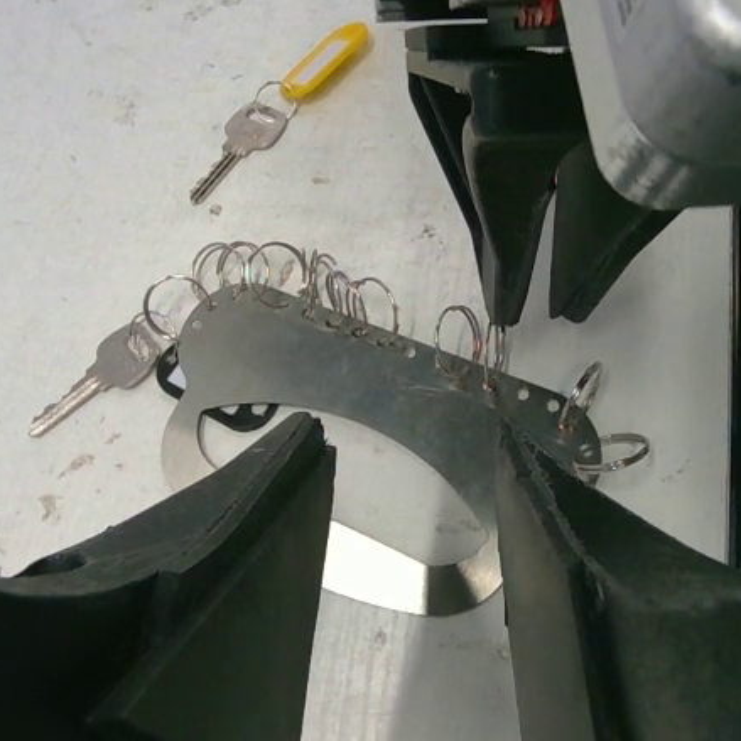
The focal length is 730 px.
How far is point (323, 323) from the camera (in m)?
0.258
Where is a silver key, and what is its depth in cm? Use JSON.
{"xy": [259, 124], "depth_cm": 30.5}
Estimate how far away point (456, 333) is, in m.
0.250
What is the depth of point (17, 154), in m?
0.319
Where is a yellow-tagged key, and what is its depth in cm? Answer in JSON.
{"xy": [348, 39], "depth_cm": 31.2}
